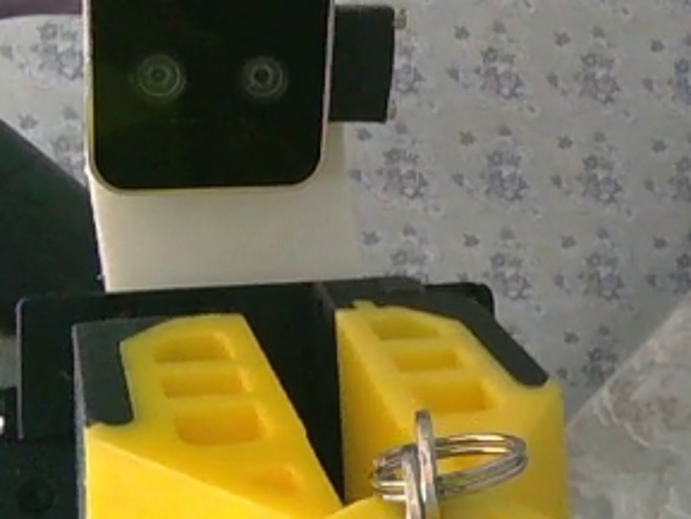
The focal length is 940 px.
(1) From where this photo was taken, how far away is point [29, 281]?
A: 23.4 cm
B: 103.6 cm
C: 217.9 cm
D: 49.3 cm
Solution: A
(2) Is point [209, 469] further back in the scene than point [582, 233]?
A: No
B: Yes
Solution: A
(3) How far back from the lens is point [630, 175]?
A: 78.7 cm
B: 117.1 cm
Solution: A
